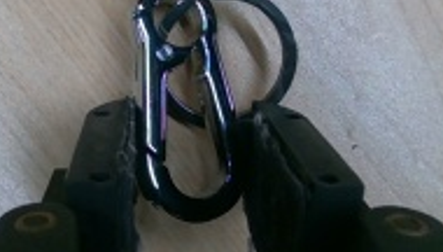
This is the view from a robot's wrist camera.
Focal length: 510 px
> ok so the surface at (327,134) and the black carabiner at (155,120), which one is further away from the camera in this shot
The surface at (327,134) is the more distant one.
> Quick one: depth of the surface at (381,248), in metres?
That's 0.067 metres.
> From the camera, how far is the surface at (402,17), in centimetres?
The depth is 12.0 centimetres.
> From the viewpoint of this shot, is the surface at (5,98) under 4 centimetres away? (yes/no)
No
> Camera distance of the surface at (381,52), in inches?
Approximately 4.7 inches.
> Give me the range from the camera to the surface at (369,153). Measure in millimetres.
Depth: 121 millimetres.
